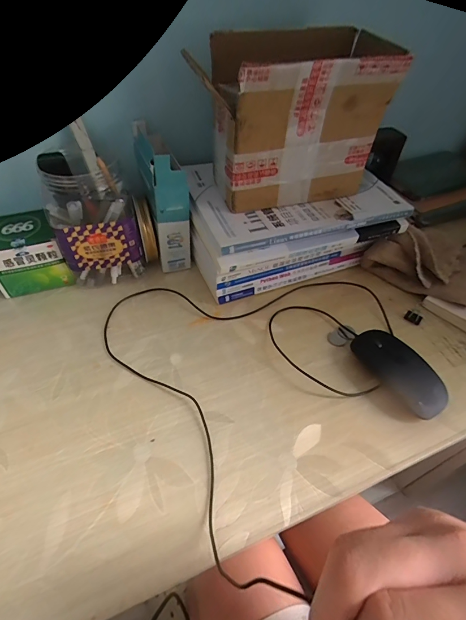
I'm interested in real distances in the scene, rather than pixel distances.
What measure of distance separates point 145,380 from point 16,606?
0.648 feet

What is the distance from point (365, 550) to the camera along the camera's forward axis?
138 mm

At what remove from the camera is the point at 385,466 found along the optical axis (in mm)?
325

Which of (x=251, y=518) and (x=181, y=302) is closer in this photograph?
(x=251, y=518)

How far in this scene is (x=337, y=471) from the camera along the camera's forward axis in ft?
1.056

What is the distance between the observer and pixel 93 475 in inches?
12.26

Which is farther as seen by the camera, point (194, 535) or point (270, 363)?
point (270, 363)

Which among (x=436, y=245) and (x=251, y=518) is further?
(x=436, y=245)

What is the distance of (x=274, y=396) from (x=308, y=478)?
8.5cm

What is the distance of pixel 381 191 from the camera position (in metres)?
0.461

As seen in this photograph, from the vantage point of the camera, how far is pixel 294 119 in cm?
34.1

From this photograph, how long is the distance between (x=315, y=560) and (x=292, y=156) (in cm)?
48.4

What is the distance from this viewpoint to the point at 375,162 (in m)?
0.563

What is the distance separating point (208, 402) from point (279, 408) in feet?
0.247

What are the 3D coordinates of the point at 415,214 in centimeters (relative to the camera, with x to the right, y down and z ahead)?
(30.5, -16.0, 56.9)

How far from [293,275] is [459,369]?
0.751 ft

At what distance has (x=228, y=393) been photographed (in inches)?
14.45

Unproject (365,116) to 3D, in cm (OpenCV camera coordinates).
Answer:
(13.8, -20.2, 35.6)

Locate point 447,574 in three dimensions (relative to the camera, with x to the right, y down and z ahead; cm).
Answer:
(8.1, 10.0, 12.9)

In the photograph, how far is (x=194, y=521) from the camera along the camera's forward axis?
29.1 centimetres

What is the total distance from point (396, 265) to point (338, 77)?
0.852ft

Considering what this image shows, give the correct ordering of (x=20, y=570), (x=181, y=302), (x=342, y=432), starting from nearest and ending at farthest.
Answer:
1. (x=20, y=570)
2. (x=342, y=432)
3. (x=181, y=302)

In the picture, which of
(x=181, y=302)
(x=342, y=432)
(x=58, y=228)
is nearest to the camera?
(x=342, y=432)
